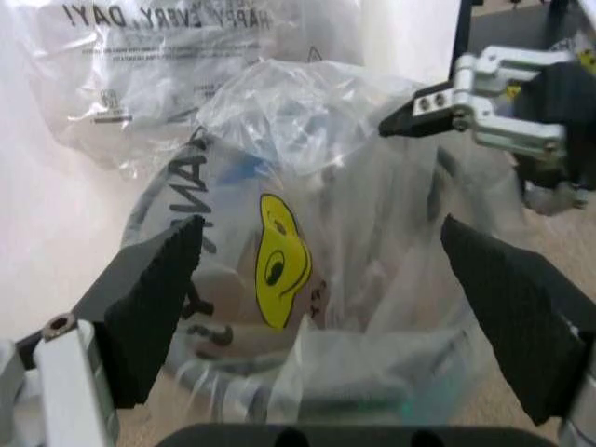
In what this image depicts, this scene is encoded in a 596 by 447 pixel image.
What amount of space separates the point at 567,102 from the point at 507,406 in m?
0.322

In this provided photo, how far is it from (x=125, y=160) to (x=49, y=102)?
0.079m

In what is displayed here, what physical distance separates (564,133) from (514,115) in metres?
0.024

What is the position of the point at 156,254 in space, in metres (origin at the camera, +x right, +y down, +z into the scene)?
(-0.043, 0.007, 0.092)

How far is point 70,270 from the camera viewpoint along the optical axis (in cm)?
42.5

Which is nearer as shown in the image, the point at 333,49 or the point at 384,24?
the point at 333,49

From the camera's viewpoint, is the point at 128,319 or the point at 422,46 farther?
the point at 422,46

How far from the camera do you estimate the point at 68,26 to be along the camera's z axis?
0.287 metres

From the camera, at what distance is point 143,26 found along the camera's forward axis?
12.31 inches

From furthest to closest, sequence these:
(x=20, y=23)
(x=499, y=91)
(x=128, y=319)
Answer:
1. (x=20, y=23)
2. (x=499, y=91)
3. (x=128, y=319)

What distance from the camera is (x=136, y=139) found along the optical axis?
34.0 cm

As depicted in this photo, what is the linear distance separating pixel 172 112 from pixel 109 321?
1.038 ft

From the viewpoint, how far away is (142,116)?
1.094 ft

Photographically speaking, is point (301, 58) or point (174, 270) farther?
point (301, 58)

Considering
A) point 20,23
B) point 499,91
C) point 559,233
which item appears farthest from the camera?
point 559,233

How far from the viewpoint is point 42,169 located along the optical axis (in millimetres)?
365

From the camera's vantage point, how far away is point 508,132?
0.167 meters

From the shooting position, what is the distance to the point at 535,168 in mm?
181

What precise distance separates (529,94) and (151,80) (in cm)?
33.7

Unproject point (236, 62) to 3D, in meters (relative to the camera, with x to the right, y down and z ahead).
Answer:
(-0.077, -0.152, 0.376)

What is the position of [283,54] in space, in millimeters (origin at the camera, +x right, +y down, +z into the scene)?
(-18, -161, 378)

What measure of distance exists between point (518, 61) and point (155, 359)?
0.210m

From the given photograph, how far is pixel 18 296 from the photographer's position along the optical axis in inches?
15.92
